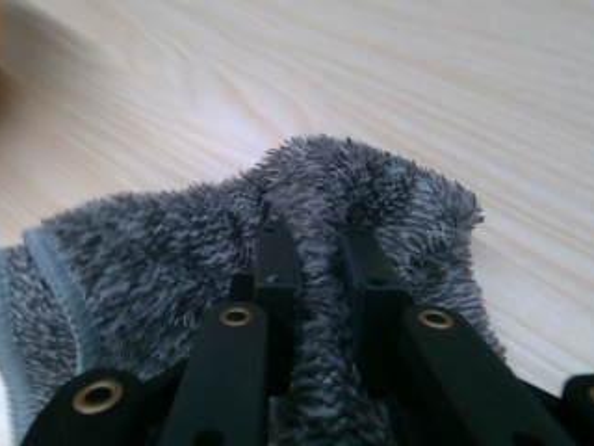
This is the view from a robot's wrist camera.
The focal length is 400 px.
(1) Which object lies further away from the lens, the spot at pixel x=394, y=307 or the spot at pixel x=38, y=101?
Solution: the spot at pixel x=38, y=101
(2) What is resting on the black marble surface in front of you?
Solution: The surface is actually pale with a wood grain, and a fuzzy grey cloth is resting on it.
(3) Give the depth of the cloth seen at x=156, y=251 relative to the camera.
Solution: 0.087 metres
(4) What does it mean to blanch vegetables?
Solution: Boil them briefly, then chill in ice water.
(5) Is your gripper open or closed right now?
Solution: It is partly closed, with a ridge of fuzzy cloth between its fingers.
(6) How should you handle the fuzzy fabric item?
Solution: Pinch a fold firmly and lift slowly.
(7) From where this photo was taken, how far away is the spot at pixel x=19, y=88?
Solution: 0.181 metres
